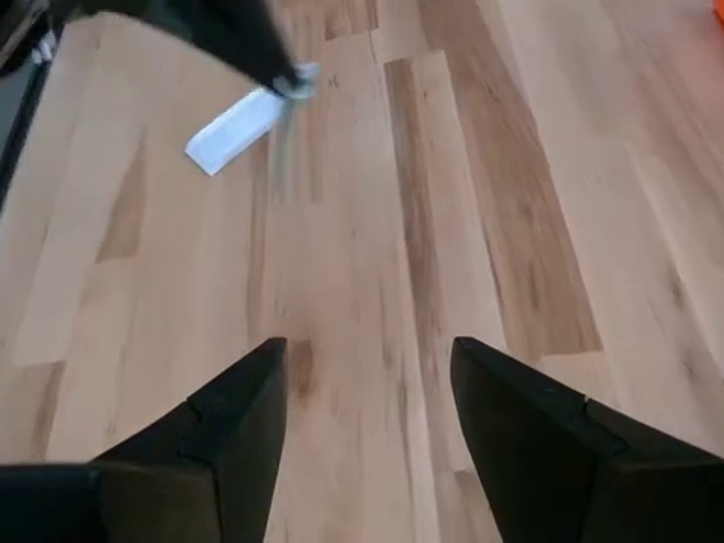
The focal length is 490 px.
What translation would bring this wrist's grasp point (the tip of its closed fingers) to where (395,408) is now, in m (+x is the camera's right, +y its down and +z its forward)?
(0.013, 0.050, 0.136)

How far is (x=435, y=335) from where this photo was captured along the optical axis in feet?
0.851

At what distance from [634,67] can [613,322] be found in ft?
0.566

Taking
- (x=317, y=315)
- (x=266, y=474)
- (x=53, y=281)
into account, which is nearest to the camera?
(x=266, y=474)

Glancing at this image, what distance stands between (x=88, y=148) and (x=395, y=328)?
0.975 ft

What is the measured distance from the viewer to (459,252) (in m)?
0.278

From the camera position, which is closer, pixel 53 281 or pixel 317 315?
pixel 317 315

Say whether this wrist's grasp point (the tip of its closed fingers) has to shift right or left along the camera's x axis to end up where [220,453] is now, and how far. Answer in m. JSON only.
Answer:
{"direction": "left", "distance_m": 0.021}

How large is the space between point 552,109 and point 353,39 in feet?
0.530

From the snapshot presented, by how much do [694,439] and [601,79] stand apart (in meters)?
0.216

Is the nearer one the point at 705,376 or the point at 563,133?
the point at 705,376

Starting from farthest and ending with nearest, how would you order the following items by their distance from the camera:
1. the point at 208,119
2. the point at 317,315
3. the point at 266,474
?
the point at 208,119 > the point at 317,315 > the point at 266,474

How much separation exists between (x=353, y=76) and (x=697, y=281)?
0.825ft

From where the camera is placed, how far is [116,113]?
1.292 ft

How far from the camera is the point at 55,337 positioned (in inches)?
11.98

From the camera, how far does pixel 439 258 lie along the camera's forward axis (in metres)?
0.279

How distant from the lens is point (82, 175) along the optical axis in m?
0.368

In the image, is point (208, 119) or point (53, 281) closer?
point (53, 281)

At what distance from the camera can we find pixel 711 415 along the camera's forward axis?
0.220 metres

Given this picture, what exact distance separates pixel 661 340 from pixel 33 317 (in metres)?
0.371

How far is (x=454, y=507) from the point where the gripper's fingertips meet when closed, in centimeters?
14.8

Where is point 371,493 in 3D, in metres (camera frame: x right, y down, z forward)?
(0.004, 0.105, 0.230)

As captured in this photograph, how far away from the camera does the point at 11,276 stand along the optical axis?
335 mm

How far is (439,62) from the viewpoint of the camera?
13.66 inches

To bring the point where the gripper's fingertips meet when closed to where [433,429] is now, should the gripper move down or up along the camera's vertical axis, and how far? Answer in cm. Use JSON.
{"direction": "down", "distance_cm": 5.8}

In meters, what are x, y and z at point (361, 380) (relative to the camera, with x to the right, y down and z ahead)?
(-0.001, 0.057, 0.256)

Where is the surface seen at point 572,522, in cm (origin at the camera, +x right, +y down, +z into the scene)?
(2.7, 3.3, 6.5)
